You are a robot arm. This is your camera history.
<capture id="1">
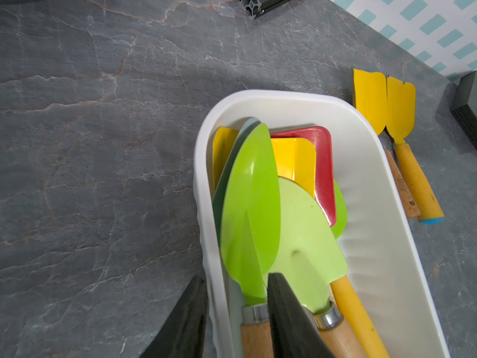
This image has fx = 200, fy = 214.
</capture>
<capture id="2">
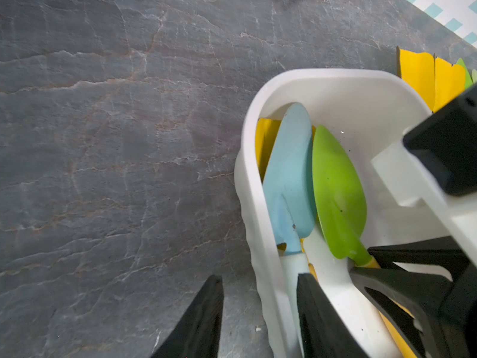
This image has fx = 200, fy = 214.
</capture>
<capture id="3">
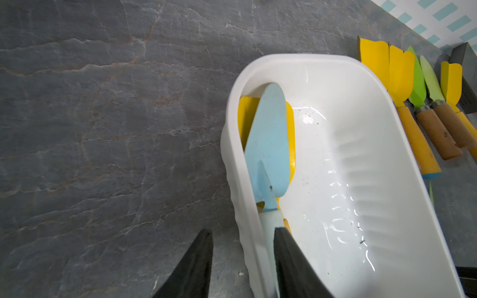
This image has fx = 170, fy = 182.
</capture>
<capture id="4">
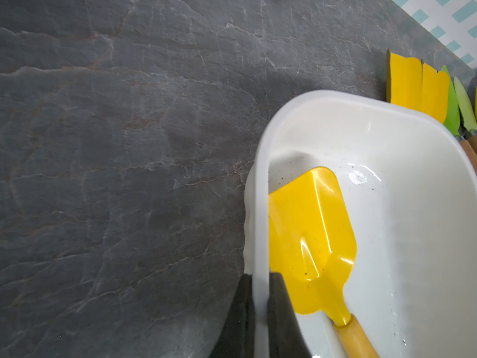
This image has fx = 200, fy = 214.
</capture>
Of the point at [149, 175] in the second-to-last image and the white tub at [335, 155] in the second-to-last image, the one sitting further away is the white tub at [335, 155] in the second-to-last image.
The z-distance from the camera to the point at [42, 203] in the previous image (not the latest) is 10.8 cm.
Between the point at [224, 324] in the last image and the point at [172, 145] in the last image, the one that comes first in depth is the point at [224, 324] in the last image.
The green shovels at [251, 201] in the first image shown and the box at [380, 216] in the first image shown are 13.4 cm apart.
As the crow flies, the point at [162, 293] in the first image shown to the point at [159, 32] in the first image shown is 21.3 cm.
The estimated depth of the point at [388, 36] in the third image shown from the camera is 32.6 cm.
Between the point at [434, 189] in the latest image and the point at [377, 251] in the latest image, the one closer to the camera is the point at [434, 189] in the latest image.
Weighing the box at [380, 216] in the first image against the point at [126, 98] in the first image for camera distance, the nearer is the point at [126, 98] in the first image.
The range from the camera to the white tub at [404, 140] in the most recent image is 14.2 cm.
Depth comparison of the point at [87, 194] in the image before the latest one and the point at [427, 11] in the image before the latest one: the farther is the point at [427, 11] in the image before the latest one.
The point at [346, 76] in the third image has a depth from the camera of 16.0 cm.
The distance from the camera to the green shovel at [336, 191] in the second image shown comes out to 16.8 cm.
